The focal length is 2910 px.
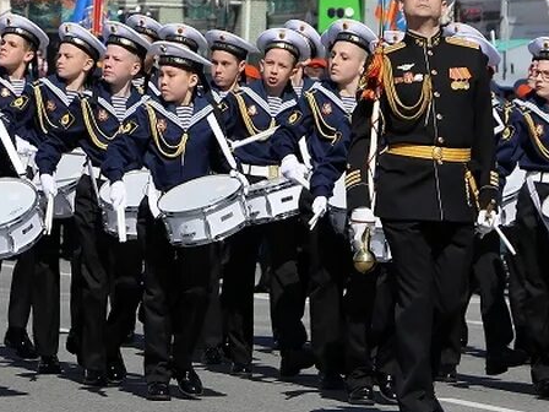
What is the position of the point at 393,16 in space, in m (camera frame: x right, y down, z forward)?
(1.03, -1.64, 25.18)

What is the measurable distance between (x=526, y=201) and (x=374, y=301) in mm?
1039

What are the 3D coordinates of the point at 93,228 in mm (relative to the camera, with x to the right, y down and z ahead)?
(-906, 113, 14552)

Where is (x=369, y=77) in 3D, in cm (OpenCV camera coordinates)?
(42, -56, 1284)

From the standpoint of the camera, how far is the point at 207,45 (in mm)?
15970

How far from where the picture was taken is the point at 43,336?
1554 centimetres

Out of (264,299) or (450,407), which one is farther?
(264,299)

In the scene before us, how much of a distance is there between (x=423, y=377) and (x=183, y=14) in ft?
164

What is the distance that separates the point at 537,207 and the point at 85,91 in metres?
2.38

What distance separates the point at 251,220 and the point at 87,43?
4.68 ft

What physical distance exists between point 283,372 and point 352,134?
275 cm

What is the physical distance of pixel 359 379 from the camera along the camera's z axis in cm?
1436

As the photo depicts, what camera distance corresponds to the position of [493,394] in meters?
14.8

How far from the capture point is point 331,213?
14.7 meters

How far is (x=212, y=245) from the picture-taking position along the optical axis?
1423 cm

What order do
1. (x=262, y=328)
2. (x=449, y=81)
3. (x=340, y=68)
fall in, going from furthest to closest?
(x=262, y=328) > (x=340, y=68) > (x=449, y=81)

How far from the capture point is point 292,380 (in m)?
15.3

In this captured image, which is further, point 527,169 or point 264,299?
point 264,299

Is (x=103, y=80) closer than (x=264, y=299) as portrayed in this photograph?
Yes

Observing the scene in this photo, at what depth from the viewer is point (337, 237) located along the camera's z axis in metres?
14.8

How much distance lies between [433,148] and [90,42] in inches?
120

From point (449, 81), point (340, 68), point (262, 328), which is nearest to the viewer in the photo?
point (449, 81)

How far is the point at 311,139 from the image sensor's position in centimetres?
1508
